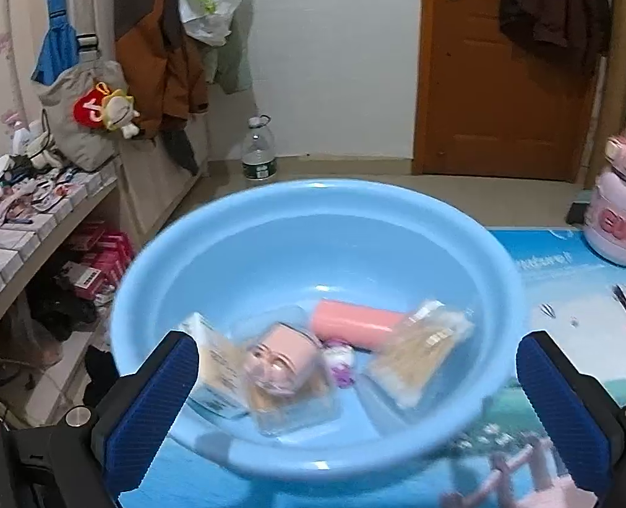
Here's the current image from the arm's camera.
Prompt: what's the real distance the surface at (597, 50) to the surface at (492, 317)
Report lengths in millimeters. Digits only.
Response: 1659

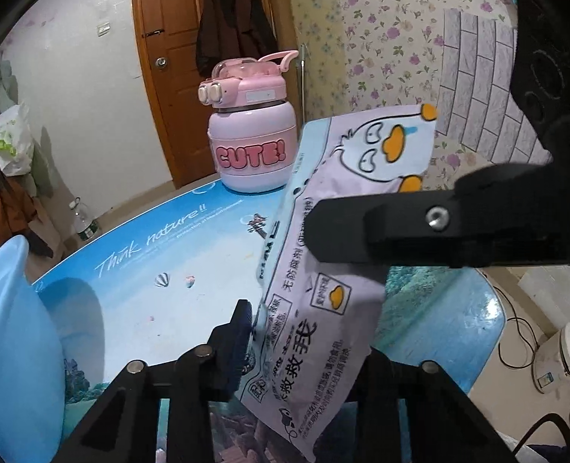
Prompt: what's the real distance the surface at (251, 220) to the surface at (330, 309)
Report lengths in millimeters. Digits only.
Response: 176

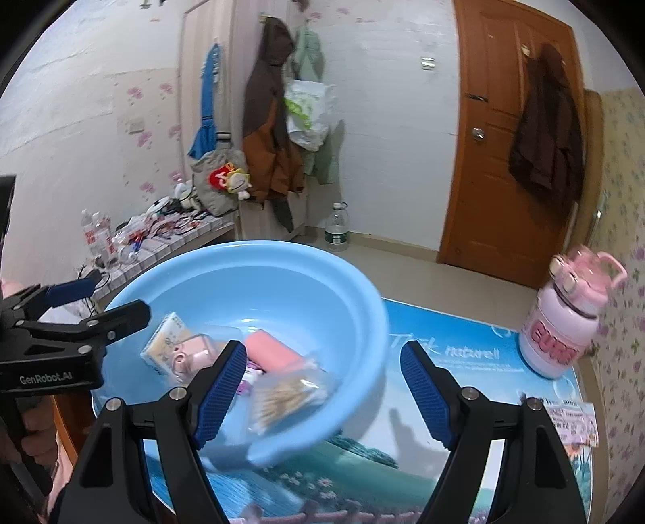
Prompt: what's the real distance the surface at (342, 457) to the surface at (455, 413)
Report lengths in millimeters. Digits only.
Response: 152

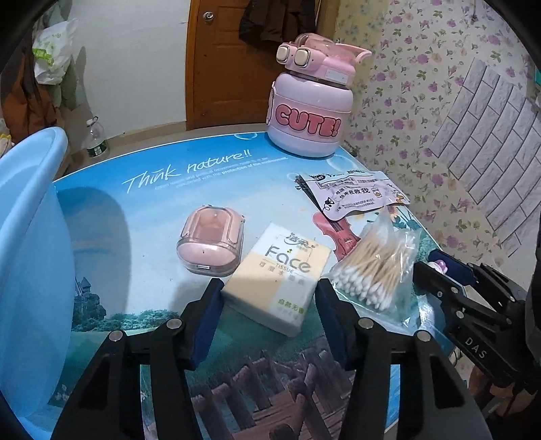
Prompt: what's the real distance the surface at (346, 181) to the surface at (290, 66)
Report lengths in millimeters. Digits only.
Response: 150

